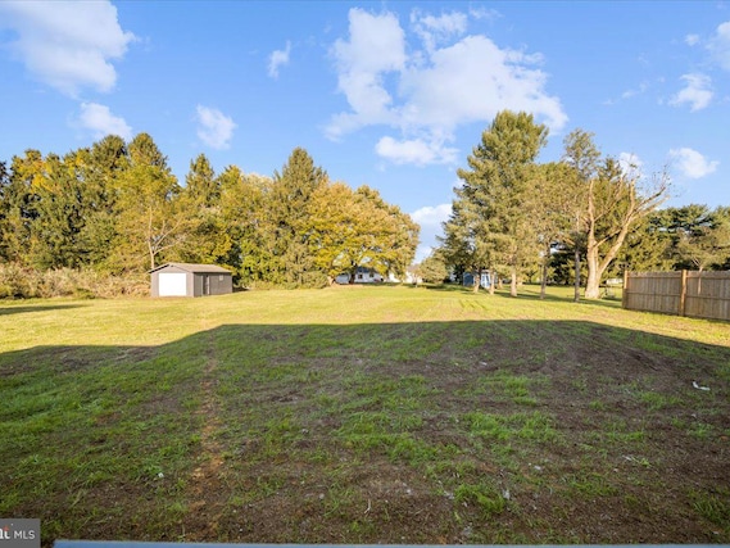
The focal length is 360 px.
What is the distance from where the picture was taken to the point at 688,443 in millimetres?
3447

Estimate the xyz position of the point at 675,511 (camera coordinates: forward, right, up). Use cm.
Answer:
(242, 209, -160)

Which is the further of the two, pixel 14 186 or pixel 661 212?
pixel 661 212

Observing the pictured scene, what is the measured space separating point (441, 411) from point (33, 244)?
3913 centimetres

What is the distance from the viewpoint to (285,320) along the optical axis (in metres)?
12.8

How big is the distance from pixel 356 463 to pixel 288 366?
3602 millimetres

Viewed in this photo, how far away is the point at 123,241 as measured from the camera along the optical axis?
30.3m

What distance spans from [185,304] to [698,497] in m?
21.0

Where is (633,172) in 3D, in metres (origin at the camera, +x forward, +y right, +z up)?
(23.19, 17.31, 6.55)

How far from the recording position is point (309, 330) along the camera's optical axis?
10.5 m

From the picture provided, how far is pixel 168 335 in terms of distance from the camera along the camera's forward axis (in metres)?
9.46

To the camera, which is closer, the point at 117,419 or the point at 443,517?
the point at 443,517

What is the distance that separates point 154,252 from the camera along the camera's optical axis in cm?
2964

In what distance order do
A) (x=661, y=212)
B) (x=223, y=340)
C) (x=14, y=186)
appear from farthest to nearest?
1. (x=661, y=212)
2. (x=14, y=186)
3. (x=223, y=340)

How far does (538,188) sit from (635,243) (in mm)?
21947

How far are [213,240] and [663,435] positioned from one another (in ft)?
117

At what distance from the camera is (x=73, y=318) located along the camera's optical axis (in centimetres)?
1253

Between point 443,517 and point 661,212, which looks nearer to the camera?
point 443,517

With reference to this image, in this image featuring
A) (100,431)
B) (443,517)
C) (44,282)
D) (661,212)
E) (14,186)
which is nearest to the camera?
(443,517)

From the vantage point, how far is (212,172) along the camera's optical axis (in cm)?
3656

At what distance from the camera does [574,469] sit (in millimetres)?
2931

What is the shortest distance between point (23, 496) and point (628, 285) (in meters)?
20.2

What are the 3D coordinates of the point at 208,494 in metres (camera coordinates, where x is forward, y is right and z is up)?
(2.56, -1.13, -1.59)
